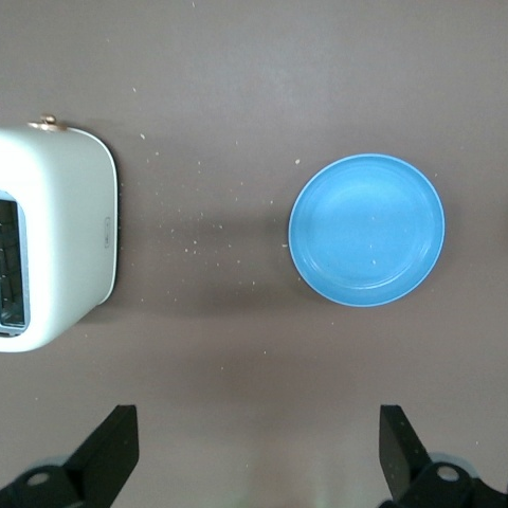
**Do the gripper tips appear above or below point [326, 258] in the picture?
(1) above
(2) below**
(2) below

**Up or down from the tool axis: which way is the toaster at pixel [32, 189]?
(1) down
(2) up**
(2) up

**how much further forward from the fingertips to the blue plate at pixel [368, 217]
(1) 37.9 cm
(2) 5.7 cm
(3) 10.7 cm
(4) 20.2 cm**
(1) 37.9 cm

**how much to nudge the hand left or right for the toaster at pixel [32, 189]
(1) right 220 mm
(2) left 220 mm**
(2) left 220 mm

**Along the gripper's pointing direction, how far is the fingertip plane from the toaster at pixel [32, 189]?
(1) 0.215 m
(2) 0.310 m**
(1) 0.215 m

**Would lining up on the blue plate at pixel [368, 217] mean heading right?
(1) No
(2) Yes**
(2) Yes

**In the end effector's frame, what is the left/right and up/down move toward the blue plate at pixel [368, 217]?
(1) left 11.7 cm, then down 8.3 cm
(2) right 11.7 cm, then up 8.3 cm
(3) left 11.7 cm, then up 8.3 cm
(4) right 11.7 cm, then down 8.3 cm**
(2) right 11.7 cm, then up 8.3 cm

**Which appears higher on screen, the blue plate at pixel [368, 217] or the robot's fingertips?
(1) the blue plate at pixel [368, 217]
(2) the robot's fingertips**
(1) the blue plate at pixel [368, 217]

